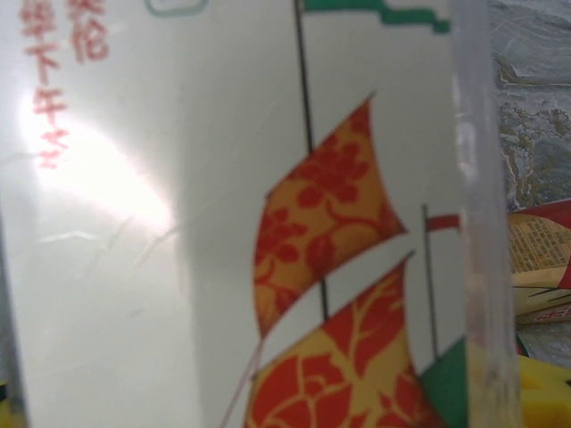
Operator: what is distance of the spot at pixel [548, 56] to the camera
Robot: 34.6 cm
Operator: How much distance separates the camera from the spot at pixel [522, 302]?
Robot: 19.1 cm
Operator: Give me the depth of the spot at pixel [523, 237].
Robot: 19.7 cm
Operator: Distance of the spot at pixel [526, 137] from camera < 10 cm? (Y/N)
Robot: N
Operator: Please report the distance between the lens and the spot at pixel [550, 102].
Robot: 31.6 cm
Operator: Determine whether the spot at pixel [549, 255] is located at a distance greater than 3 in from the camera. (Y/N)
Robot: Y
